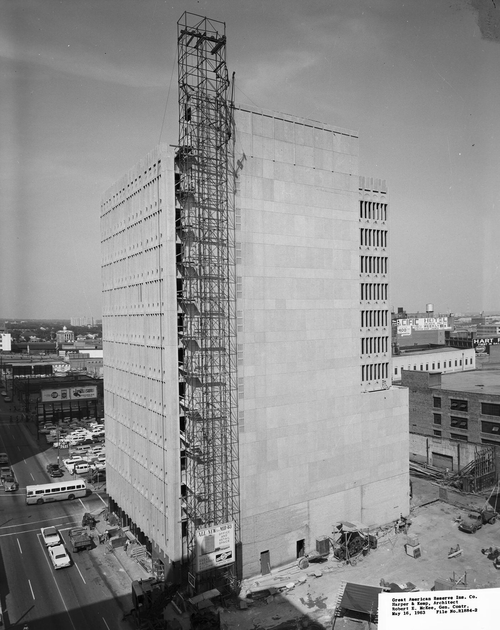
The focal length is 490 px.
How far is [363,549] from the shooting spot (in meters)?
40.5

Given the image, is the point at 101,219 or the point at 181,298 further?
the point at 101,219

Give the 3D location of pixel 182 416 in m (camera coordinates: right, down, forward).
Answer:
(-4.93, 7.44, 35.91)

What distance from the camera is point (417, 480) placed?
200ft

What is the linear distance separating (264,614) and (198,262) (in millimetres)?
24314

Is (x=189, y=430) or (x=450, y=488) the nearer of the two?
(x=189, y=430)

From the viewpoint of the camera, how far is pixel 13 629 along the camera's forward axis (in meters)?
30.8

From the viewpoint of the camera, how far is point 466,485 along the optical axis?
56.1m

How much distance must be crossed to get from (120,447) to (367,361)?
2499cm

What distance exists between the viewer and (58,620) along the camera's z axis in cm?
3189

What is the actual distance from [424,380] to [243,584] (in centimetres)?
4278

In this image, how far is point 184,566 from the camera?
3522 centimetres

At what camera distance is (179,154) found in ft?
118

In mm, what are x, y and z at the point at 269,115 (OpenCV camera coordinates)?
(1567, -16060, 39469)

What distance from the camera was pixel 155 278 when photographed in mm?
37469

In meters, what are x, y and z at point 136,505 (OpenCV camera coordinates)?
(-9.84, 16.53, 42.53)

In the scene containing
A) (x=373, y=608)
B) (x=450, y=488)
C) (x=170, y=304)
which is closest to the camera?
(x=373, y=608)

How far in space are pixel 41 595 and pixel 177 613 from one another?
1022cm

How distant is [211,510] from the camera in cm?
3622

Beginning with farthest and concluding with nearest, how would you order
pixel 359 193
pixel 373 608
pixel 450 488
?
pixel 450 488 → pixel 359 193 → pixel 373 608

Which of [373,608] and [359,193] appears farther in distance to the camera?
[359,193]

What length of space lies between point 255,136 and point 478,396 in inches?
1744

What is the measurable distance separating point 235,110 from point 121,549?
37.9 metres
